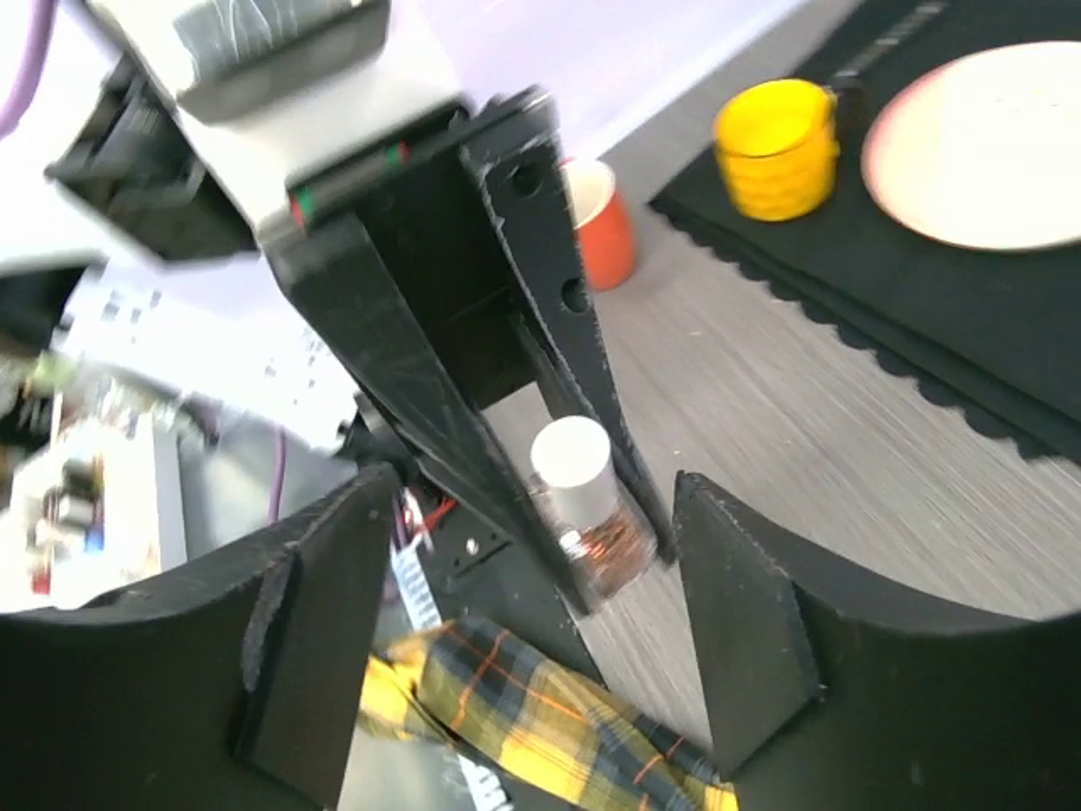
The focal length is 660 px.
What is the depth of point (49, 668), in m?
0.048
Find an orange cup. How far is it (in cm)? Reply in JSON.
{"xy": [598, 212], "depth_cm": 55.0}
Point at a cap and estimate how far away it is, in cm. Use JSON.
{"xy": [571, 446], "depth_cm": 13.9}
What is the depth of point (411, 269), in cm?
17.0
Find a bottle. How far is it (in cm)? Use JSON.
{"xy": [605, 536], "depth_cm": 16.6}
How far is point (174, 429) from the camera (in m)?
0.825
